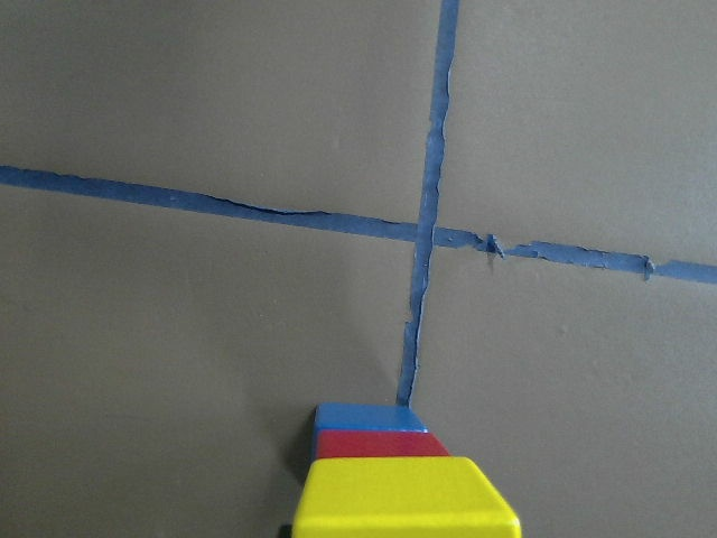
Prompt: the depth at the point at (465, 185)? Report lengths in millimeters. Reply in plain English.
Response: The distance between the lens and the point at (465, 185) is 280 millimeters.

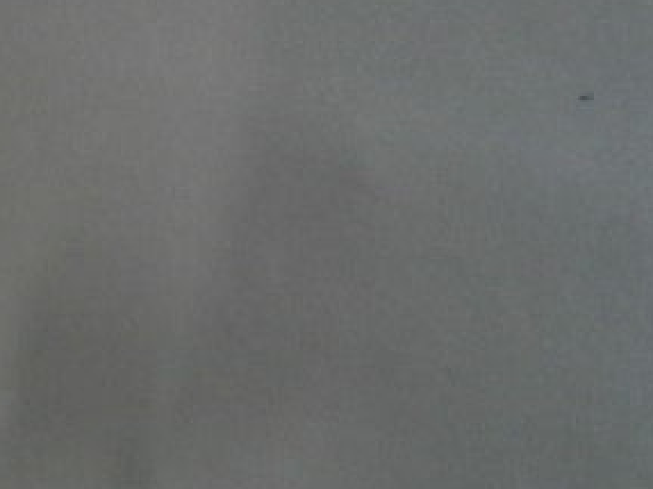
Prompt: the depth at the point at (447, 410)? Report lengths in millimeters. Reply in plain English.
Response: The distance between the lens and the point at (447, 410) is 238 millimeters.

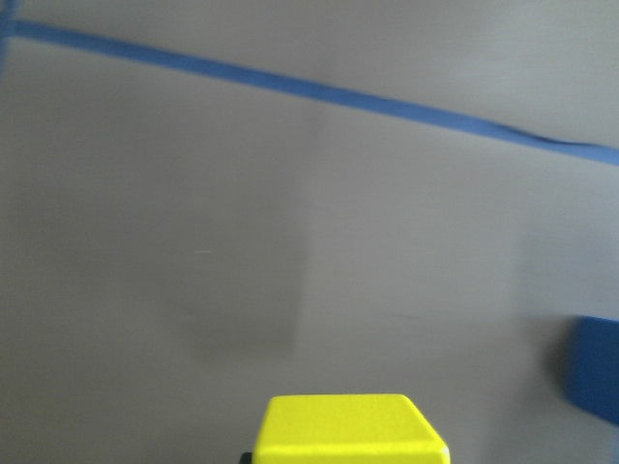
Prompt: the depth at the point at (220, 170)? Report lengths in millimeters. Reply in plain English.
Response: The distance between the lens and the point at (220, 170) is 244 millimeters.

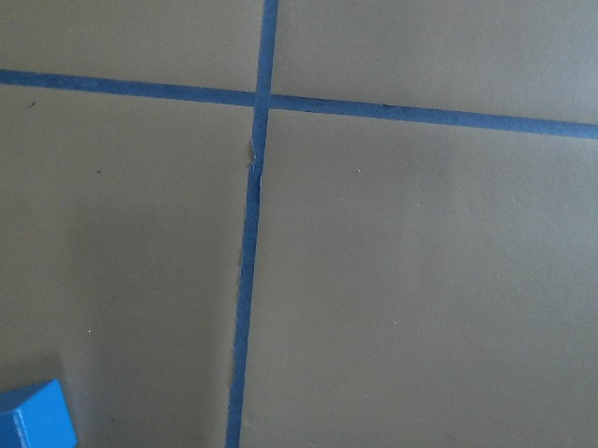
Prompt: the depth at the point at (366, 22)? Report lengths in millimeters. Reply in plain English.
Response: The distance between the lens and the point at (366, 22) is 303 millimeters.

